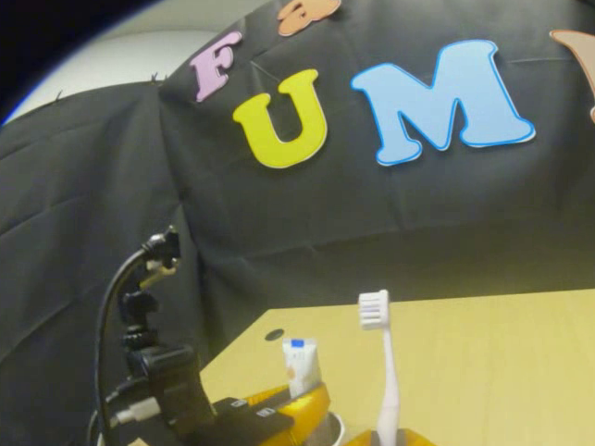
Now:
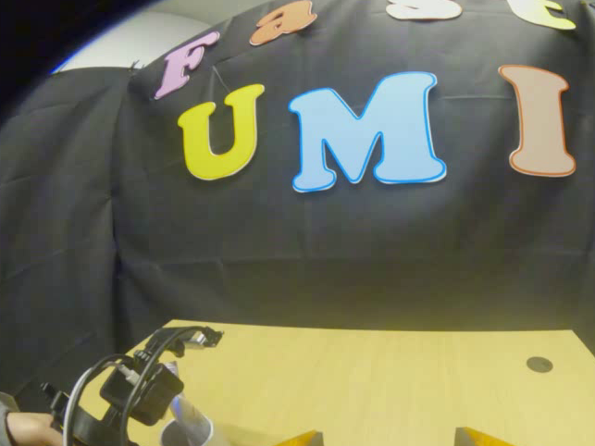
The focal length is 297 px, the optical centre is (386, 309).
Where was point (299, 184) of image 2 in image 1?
[383, 158]
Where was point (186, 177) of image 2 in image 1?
[258, 169]
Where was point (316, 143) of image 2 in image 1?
[393, 116]
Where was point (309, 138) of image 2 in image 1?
[383, 112]
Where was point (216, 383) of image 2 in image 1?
[330, 368]
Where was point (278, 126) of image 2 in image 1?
[344, 105]
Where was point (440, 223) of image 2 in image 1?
[537, 183]
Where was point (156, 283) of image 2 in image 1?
[246, 276]
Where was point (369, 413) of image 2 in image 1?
[499, 380]
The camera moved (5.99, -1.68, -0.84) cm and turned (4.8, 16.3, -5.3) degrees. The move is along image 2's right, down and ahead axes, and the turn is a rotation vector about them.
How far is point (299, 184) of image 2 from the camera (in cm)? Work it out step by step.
In image 1: (383, 158)
Lens distortion: too large to triangulate
Depth ≈ 63.3 cm
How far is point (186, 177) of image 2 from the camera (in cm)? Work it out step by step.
In image 1: (258, 169)
Lens distortion: too large to triangulate
Depth ≈ 66.0 cm
